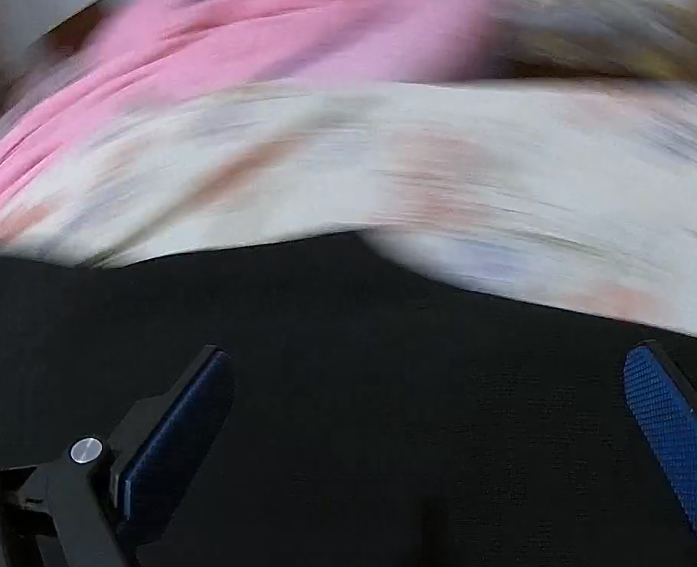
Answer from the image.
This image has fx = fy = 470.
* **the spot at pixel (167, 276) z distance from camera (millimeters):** 340
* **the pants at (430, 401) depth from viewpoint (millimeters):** 209
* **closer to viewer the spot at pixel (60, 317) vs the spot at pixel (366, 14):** spot at pixel (60, 317)
